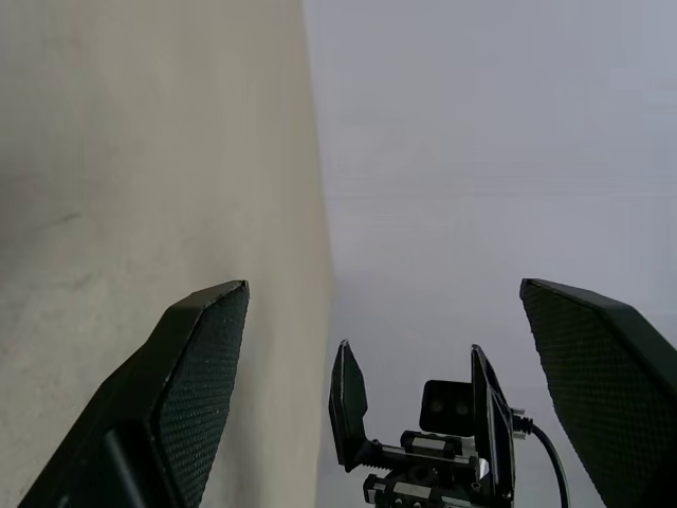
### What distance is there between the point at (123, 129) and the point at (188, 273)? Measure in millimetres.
82 millimetres

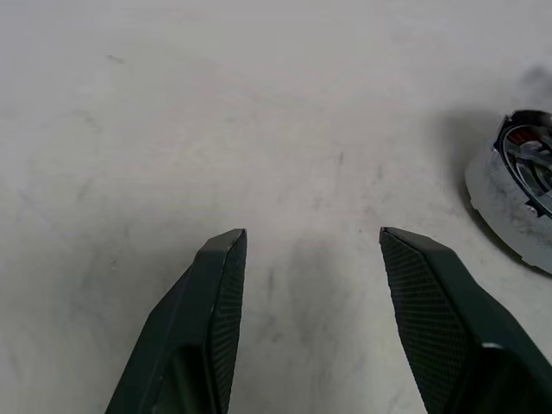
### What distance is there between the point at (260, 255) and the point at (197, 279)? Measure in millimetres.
60 millimetres

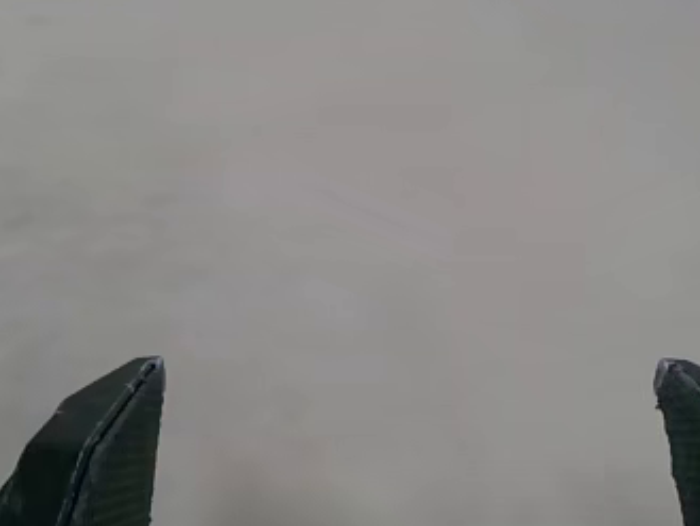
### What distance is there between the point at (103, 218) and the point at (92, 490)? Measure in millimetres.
129 millimetres

